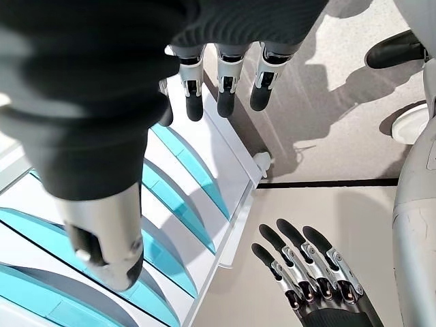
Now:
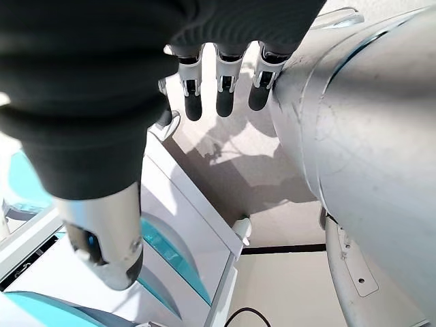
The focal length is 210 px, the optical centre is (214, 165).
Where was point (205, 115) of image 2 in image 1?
hidden
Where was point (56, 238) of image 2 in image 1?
hidden
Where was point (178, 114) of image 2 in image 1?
hidden
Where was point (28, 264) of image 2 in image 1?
hidden
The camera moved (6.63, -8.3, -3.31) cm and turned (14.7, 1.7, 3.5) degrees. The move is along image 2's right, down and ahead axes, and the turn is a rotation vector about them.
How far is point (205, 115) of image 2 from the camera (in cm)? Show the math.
Match in image 1: hidden, so can't triangulate
Estimated depth ≈ 84.6 cm
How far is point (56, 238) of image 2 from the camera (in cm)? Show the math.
Match in image 1: hidden, so can't triangulate
Estimated depth ≈ 46.2 cm
